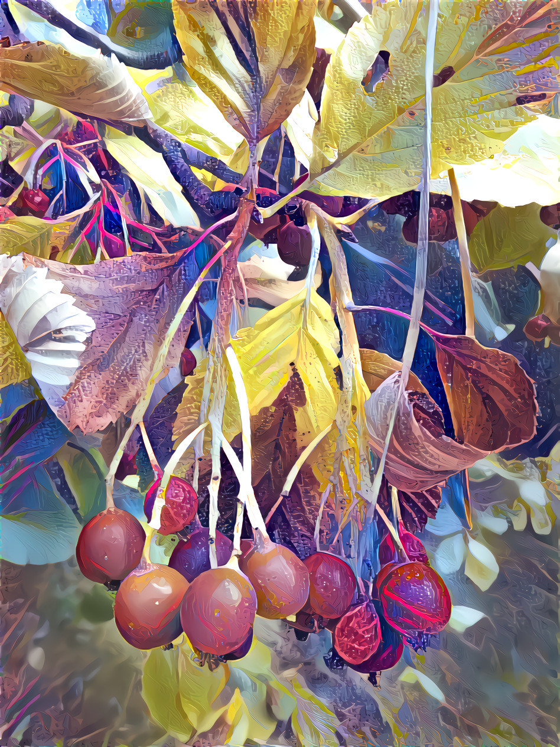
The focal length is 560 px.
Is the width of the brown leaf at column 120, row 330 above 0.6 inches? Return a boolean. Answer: True
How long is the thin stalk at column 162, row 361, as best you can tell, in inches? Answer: About 1.7 inches.
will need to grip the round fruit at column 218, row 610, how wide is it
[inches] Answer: About 0.4 inches.
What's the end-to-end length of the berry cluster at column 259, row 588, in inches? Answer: About 1.9 inches.
